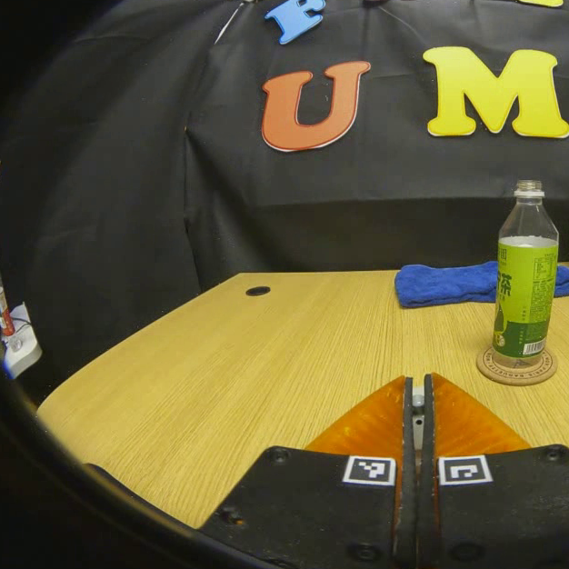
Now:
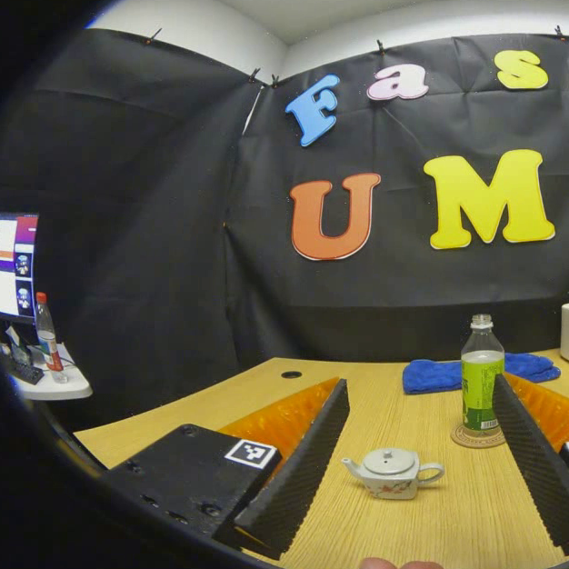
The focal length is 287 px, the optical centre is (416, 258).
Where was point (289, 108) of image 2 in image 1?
[270, 14]
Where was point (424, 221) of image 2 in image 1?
[420, 107]
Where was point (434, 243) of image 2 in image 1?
[432, 129]
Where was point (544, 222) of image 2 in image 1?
[559, 120]
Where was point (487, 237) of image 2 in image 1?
[495, 127]
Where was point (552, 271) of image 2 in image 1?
[565, 172]
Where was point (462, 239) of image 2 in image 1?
[465, 127]
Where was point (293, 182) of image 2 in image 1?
[267, 76]
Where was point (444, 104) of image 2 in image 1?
[449, 6]
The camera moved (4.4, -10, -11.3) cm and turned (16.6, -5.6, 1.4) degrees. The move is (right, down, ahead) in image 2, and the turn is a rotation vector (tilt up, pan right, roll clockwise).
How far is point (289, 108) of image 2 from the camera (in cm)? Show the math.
Same point in image 1: (270, 14)
Lens distortion: too large to triangulate
Estimated depth ≈ 99.2 cm
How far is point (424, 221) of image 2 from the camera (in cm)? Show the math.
Same point in image 1: (420, 107)
Lens distortion: too large to triangulate
Estimated depth ≈ 80.5 cm
